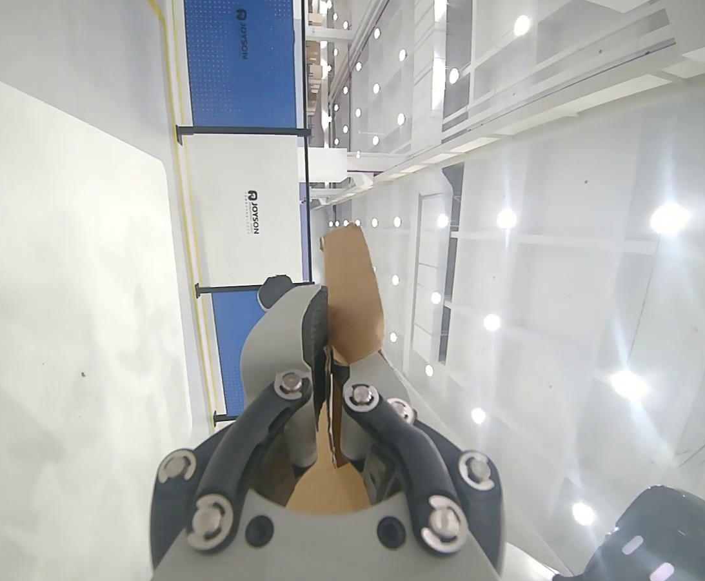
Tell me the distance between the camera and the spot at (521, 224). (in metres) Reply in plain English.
Its depth is about 4.68 metres.
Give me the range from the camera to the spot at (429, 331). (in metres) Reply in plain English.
Close to 6.46 metres.
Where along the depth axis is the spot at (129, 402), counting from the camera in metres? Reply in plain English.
About 0.38 metres from the camera.
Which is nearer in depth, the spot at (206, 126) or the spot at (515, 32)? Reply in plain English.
The spot at (206, 126) is in front.
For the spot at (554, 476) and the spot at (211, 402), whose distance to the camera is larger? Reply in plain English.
The spot at (554, 476) is further.
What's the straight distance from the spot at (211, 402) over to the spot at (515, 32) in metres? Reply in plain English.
Estimated: 5.88 metres.
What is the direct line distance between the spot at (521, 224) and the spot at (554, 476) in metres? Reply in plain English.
My estimate is 3.55 metres.
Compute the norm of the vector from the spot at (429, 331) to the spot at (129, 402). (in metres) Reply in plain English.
roughly 6.40 metres
